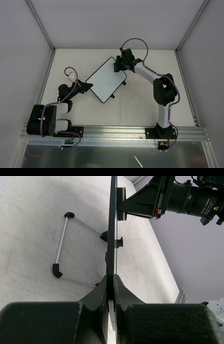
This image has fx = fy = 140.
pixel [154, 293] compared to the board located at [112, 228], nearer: The board located at [112, 228].
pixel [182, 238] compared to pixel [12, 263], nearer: Pixel [12, 263].
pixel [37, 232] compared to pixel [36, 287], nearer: Pixel [36, 287].
